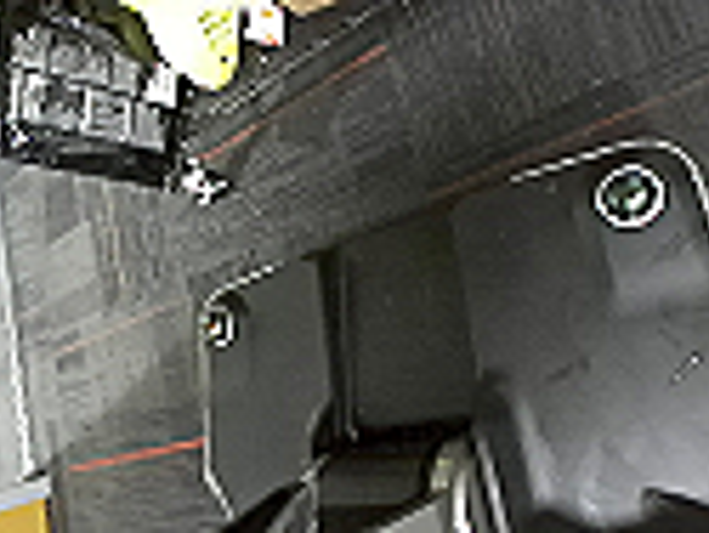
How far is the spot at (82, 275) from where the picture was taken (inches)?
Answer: 57.3 in
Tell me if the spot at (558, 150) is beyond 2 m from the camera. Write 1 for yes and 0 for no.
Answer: 0
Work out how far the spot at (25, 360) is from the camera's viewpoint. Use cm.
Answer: 163.0 cm
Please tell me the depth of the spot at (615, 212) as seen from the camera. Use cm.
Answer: 43.9 cm
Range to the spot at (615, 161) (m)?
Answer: 0.448 m
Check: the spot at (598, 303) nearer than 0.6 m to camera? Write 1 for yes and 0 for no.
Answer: 1
